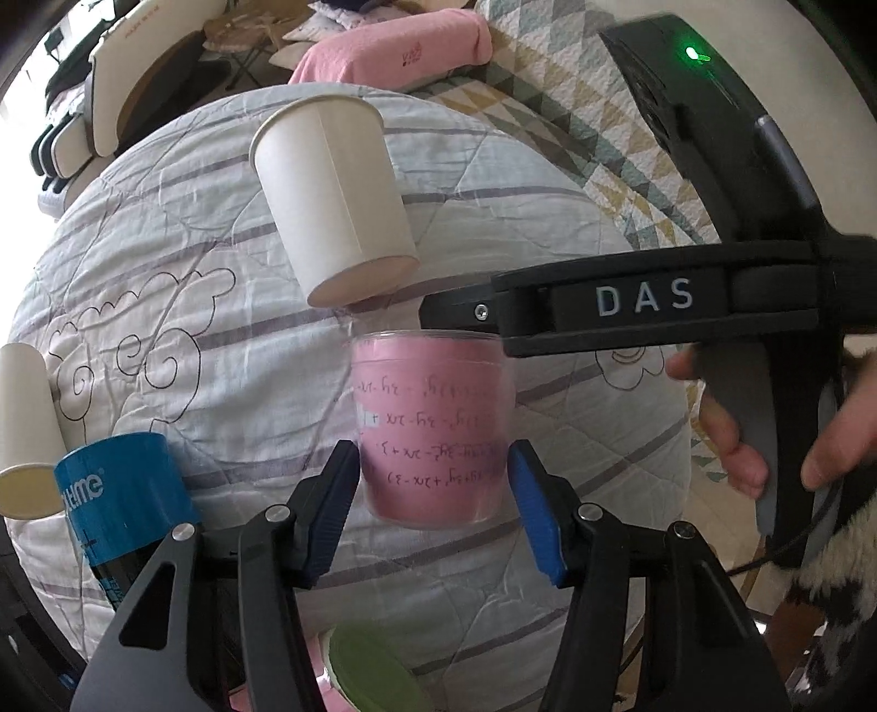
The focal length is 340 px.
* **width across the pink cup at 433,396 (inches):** 2.0
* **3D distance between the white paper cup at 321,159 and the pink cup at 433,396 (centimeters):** 10.5
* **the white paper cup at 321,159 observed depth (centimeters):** 11.5
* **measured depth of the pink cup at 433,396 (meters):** 0.100
